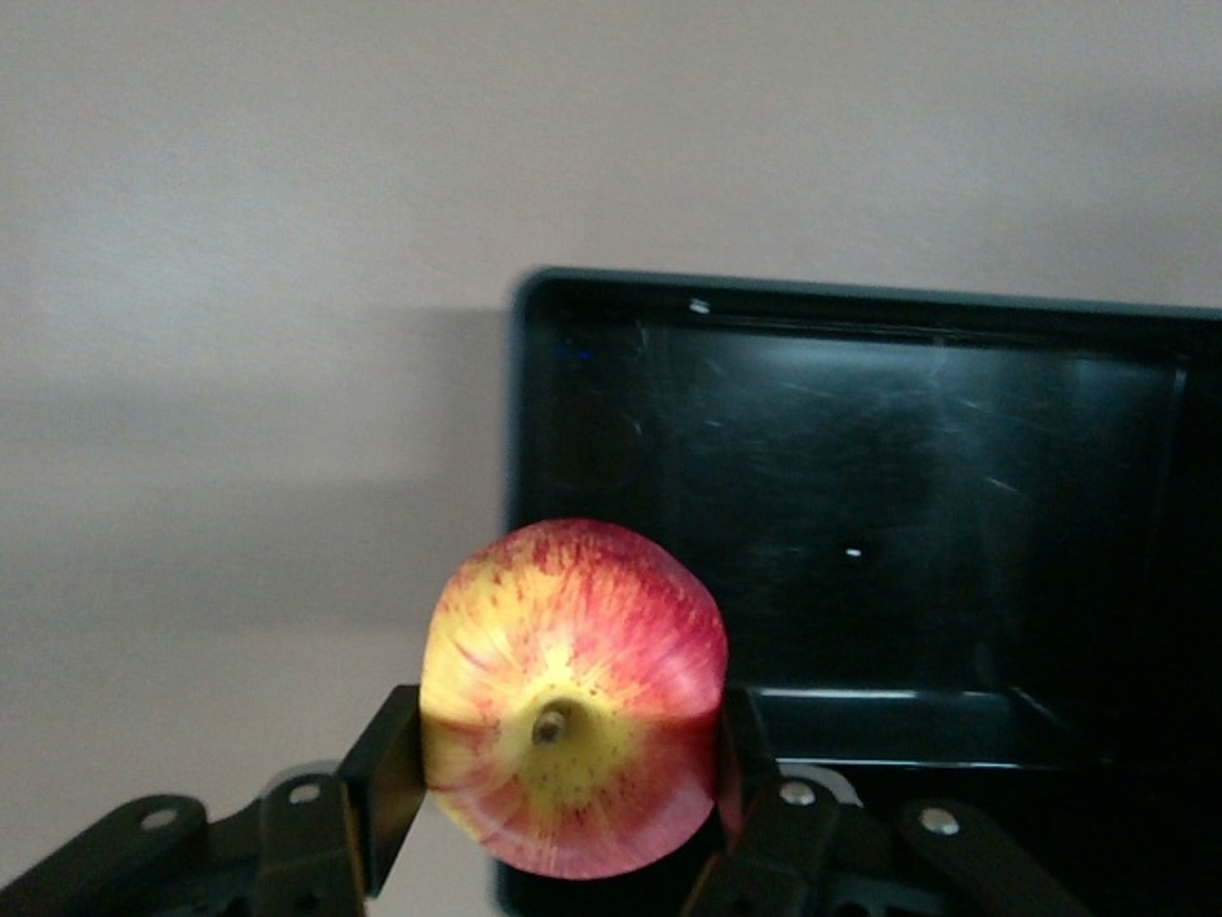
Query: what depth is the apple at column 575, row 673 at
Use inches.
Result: 5.5
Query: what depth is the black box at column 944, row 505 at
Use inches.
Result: 14.0
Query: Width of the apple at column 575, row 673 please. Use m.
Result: 0.059
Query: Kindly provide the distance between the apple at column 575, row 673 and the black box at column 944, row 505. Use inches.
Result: 10.7
